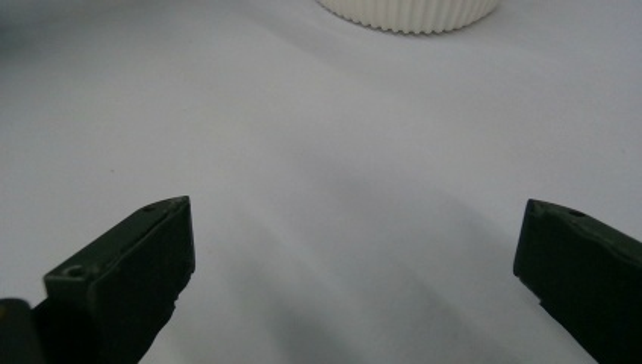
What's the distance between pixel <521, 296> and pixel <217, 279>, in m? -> 0.114 m
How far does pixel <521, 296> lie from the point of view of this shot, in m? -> 0.117 m
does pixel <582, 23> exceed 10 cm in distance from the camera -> yep
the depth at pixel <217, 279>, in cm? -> 13.1 cm
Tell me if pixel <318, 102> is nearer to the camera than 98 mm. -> nope
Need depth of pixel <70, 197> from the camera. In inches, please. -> 6.4 in
